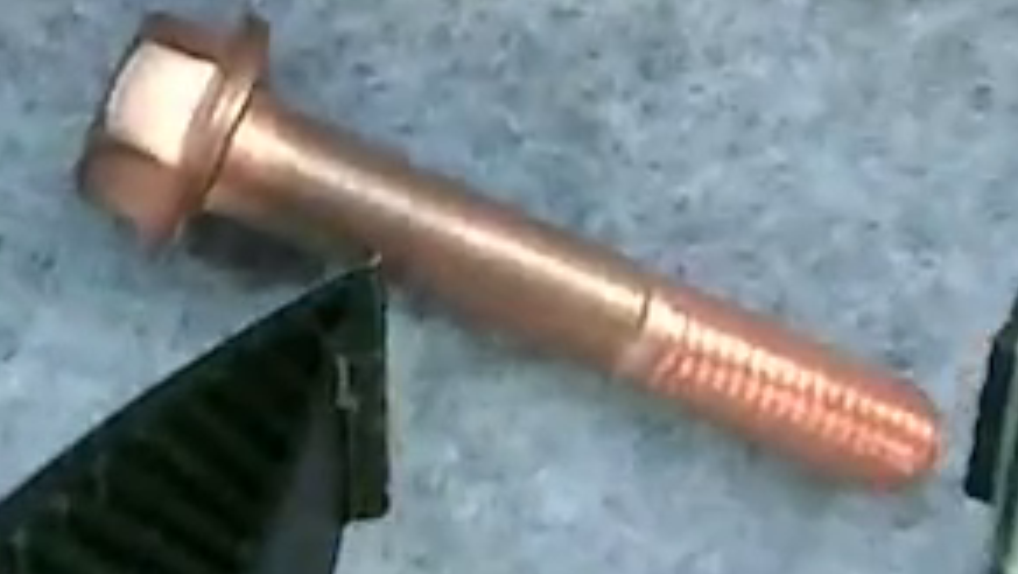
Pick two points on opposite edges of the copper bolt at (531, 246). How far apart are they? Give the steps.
Actual span ≈ 7.1 cm
Endpoints: (107, 95), (911, 382)
Span in pixels = √((911 - 107)² + (382 - 95)²) = 854 px
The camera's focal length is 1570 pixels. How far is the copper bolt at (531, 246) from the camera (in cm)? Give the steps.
Distance = focal length · actual span / span in pixels = 1570 · 7.1 / 854 = 13.1 cm
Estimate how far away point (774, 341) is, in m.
0.130
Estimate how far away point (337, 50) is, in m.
0.128
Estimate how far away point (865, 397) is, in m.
0.130
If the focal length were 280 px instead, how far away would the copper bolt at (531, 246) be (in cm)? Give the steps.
Distance = focal length · actual span / span in pixels = 280 · 7.1 / 854 = 2.3 cm
